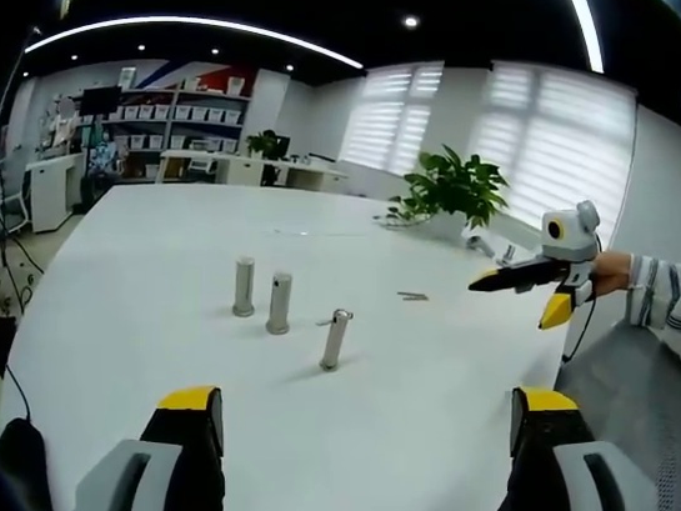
Prompt: whats closer to the camera the surface at 511,129 or the potted plant at 455,194
Use a full sentence.
Response: Looking at the surface at 511,129 and the potted plant at 455,194, what sits nearer the lens is the potted plant at 455,194.

Prompt: Which has more distance from the camera: the surface at 484,169 or the surface at 170,179? Use a full sentence.
Response: As for the surface at 170,179 and the surface at 484,169, the farther away is the surface at 170,179.

Prompt: From the camera, how far is the surface at 429,285? Use a full sentence.
Response: From the viewpoint of this photo, the surface at 429,285 is 495 mm away.

Prompt: Figure out the depth difference between the surface at 450,88 and the closer surface at 572,391
Use a full sentence.
Response: Depth-wise, the surface at 450,88 exceeds the surface at 572,391 by 2402 mm.

Prompt: Find the distance between the surface at 298,364 and the camera. Use a full sentence.
Response: The surface at 298,364 sits 236 mm from the camera.

Prompt: Estimate the true distance between the surface at 450,88 and the potted plant at 455,194. Use a full sentence.
Response: As the crow flies, the surface at 450,88 to the potted plant at 455,194 is 2749 mm.

